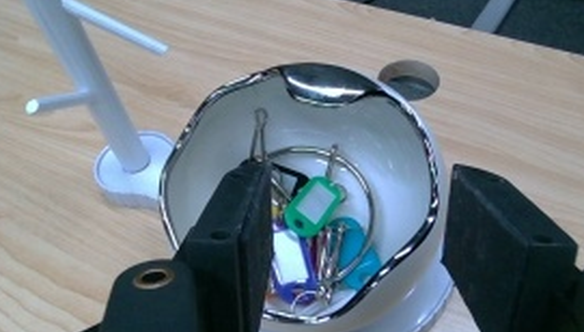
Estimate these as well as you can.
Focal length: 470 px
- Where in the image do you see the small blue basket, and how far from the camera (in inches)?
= small blue basket not visible
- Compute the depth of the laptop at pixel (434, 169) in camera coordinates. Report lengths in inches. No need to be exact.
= not in frame
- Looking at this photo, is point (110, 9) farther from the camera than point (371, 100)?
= yes
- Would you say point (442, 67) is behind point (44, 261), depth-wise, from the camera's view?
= yes
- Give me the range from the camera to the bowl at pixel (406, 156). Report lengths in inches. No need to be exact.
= 9
